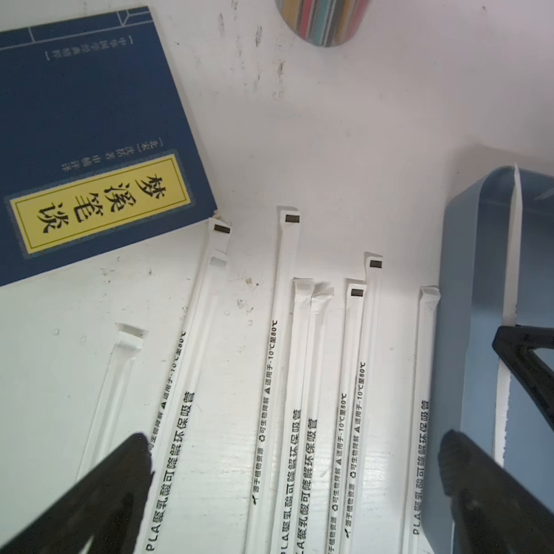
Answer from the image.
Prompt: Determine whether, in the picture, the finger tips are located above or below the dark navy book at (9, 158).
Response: Below.

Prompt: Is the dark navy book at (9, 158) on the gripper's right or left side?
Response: Left.

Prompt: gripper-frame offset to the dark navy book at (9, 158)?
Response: 16.4 cm to the left, 6.4 cm up and 11.9 cm forward.

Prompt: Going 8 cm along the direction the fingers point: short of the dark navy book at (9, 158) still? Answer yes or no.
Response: Yes.

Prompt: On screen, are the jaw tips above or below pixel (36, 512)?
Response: Above.

